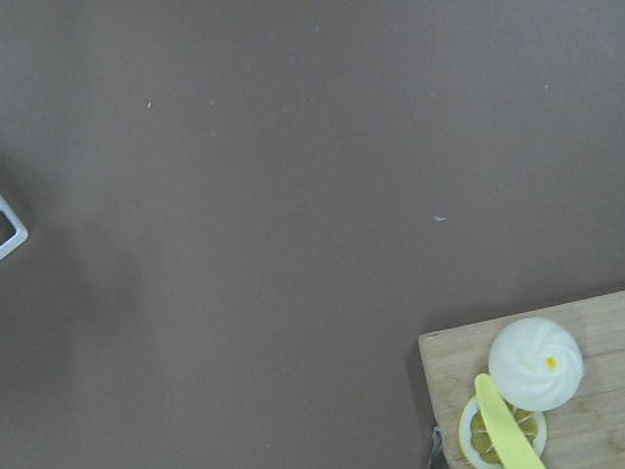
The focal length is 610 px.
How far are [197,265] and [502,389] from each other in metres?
0.226

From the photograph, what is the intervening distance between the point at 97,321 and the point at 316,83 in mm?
238

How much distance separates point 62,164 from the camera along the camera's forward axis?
0.458 meters

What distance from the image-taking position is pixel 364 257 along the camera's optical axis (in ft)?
1.447

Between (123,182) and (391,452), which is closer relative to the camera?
(391,452)

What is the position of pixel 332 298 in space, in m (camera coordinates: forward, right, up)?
(0.435, 0.014, -0.046)

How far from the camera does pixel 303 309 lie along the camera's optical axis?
434mm

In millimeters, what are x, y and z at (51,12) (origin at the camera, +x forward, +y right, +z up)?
(483, -201, 171)

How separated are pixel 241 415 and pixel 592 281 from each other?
0.881 ft

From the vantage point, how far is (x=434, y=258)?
0.440 meters

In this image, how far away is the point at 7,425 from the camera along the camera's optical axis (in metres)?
0.420

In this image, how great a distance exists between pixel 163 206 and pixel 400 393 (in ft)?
0.715

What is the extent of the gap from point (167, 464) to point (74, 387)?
0.279ft

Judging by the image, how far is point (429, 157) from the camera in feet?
1.495

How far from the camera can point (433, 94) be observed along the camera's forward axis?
46.6 centimetres

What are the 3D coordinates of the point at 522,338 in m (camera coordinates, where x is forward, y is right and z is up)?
(0.380, 0.133, -0.066)

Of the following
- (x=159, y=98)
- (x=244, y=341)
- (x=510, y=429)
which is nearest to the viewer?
(x=510, y=429)

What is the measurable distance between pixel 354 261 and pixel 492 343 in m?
0.111

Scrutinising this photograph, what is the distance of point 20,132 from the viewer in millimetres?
464

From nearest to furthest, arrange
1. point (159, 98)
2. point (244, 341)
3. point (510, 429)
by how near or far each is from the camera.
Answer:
point (510, 429)
point (244, 341)
point (159, 98)

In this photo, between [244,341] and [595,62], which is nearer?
[244,341]

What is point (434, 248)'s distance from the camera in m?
0.442
